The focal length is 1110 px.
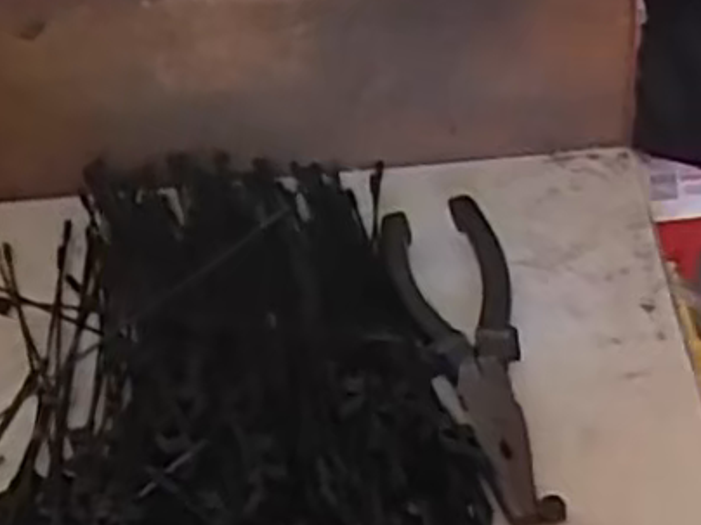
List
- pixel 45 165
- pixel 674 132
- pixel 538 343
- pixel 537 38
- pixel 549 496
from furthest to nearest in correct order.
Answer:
pixel 674 132
pixel 45 165
pixel 537 38
pixel 538 343
pixel 549 496

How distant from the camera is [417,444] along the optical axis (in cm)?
41.6

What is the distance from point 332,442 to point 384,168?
212 millimetres

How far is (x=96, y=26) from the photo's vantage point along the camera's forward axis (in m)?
0.55

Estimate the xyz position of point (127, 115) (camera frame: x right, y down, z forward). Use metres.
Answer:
(-0.115, -0.076, 0.578)

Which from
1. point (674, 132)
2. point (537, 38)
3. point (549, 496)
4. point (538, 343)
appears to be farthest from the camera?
point (674, 132)

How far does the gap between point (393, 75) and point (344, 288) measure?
12.7 cm

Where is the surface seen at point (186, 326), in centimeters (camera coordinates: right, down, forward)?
(-7.0, 2.7, 47.9)

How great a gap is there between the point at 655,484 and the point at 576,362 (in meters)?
0.07

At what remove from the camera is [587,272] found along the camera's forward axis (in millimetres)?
505

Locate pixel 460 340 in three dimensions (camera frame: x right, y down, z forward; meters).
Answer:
(0.045, 0.032, 0.455)

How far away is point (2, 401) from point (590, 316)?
258mm

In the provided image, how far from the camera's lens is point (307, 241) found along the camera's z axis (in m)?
0.53

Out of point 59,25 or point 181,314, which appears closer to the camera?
point 181,314

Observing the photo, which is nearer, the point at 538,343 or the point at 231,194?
the point at 538,343

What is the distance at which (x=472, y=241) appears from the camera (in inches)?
20.46

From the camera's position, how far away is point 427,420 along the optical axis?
0.42 m

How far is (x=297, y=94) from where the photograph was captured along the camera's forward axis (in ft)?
1.88

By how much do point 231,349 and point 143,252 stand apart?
0.334 feet

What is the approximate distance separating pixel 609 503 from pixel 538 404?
51 mm

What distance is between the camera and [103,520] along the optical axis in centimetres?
41.4

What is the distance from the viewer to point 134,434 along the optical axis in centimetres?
44.3

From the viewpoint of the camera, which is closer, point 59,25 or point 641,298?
point 641,298
